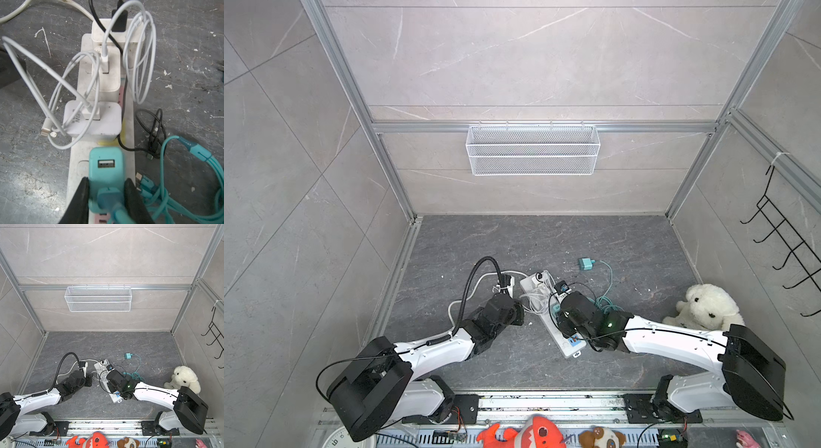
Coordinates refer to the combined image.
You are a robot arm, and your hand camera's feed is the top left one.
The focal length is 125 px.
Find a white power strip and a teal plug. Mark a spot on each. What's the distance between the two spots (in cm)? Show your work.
White power strip: at (75, 155), depth ≈ 15.0 cm
Teal plug: at (105, 166), depth ≈ 9.1 cm
Offset in the image plane ≈ 3.8 cm
Depth offset = 15.0 - 9.1 = 5.9 cm
Straight-line distance = √(offset in the image plane² + depth offset²) = √(3.8² + 5.9²) = 7.0 cm
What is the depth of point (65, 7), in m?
0.255
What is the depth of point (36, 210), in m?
0.161
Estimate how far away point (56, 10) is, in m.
0.253
